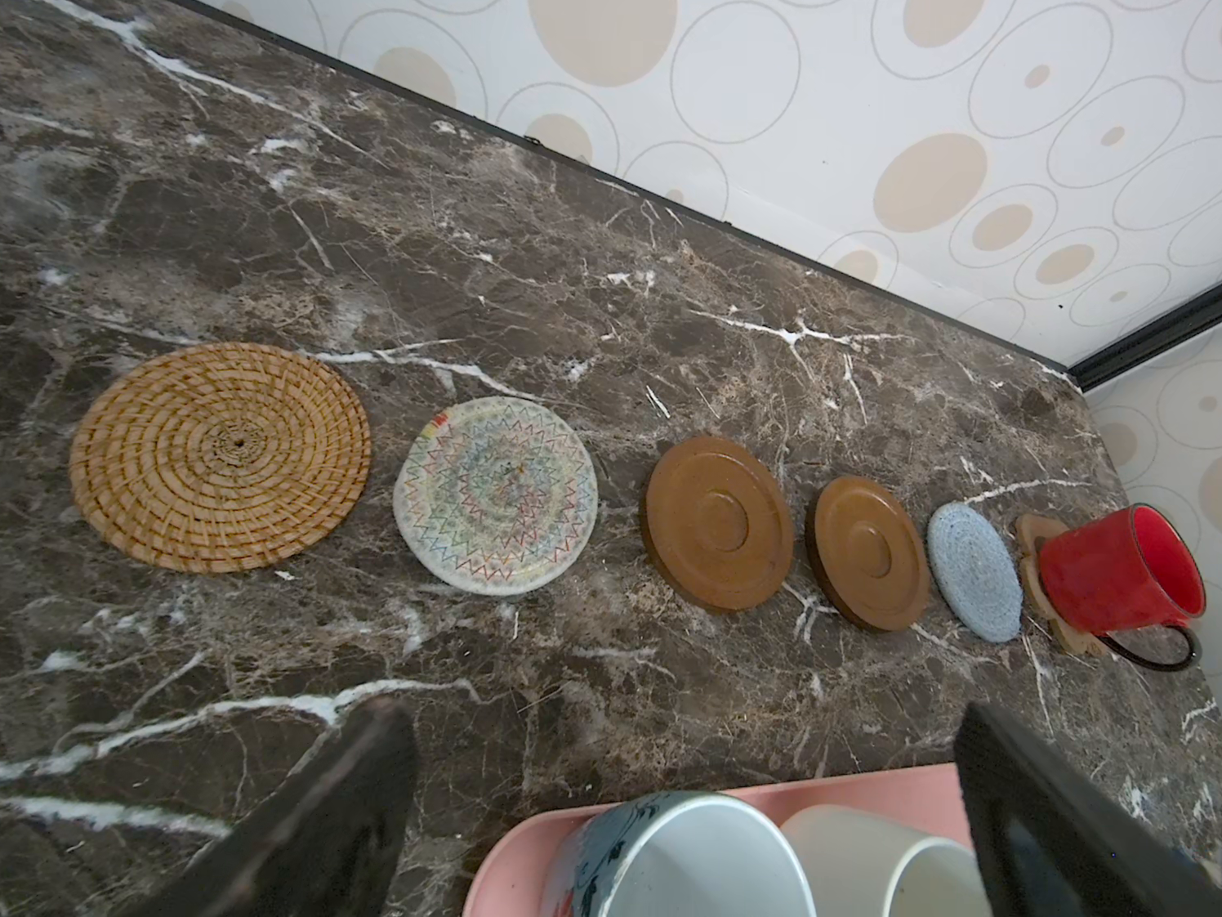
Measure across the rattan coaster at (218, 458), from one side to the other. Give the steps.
True size ~ 10.4 cm
Opposite edges: (205, 345), (234, 570)
Size in the image = sqrt((234 - 205)**2 + (570 - 345)**2) = 227 px
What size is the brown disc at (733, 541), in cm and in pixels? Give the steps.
True size ~ 10.7 cm
Opposite edges: (657, 465), (779, 587)
Size in the image = sqrt((779 - 657)**2 + (587 - 465)**2) = 173 px
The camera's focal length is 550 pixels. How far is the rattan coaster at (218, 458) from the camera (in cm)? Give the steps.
Distance from the camera = focal length * true size / size in the image = 550 * 10.4 / 227 = 25.2 cm
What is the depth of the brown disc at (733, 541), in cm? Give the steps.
Distance from the camera = focal length * true size / size in the image = 550 * 10.7 / 173 = 34.0 cm
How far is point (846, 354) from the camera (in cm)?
51.7
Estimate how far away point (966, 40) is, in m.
0.429
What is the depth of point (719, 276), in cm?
47.7
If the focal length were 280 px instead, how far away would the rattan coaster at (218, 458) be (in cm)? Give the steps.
Distance from the camera = focal length * true size / size in the image = 280 * 10.4 / 227 = 12.8 cm
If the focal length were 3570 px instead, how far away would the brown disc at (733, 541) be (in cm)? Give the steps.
Distance from the camera = focal length * true size / size in the image = 3570 * 10.7 / 173 = 220.8 cm
